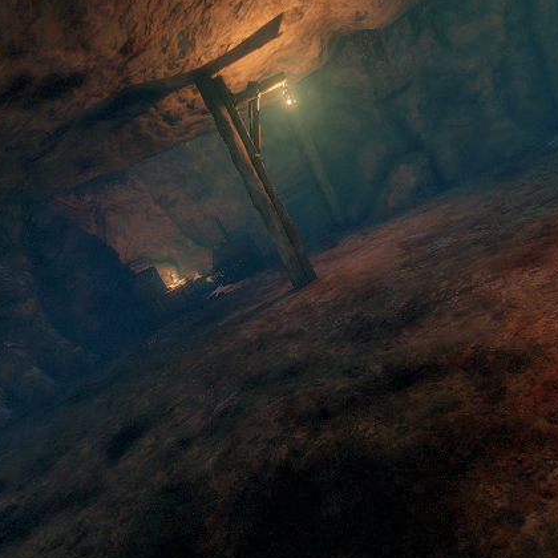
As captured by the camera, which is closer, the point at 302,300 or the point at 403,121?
the point at 302,300

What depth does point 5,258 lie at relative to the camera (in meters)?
12.6

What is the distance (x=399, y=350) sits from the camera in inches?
181

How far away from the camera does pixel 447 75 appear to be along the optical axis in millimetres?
13171

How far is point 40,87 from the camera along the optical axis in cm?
636

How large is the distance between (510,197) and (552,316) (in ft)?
17.0

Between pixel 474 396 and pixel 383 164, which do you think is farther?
pixel 383 164

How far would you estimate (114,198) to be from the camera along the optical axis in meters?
16.0

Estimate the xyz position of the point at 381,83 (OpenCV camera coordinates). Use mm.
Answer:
(2988, -5579, 12665)

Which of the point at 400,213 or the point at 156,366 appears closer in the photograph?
the point at 156,366

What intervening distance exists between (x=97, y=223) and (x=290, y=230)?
31.1 ft

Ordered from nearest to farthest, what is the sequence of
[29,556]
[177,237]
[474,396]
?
[474,396] < [29,556] < [177,237]

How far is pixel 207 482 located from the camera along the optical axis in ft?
12.4

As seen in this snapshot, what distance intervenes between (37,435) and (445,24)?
1488 centimetres

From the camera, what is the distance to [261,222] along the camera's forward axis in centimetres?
1699

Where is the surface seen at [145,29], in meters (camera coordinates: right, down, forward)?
(-1.98, -3.68, 6.72)

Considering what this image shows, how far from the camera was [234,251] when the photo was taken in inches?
583

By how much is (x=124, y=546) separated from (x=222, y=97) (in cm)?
797

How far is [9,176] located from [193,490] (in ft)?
24.4

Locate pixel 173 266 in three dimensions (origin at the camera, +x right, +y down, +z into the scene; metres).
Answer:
(-4.11, -0.42, 16.84)

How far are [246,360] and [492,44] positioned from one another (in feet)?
40.5

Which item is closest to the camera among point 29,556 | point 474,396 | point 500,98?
point 474,396

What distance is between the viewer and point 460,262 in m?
6.06
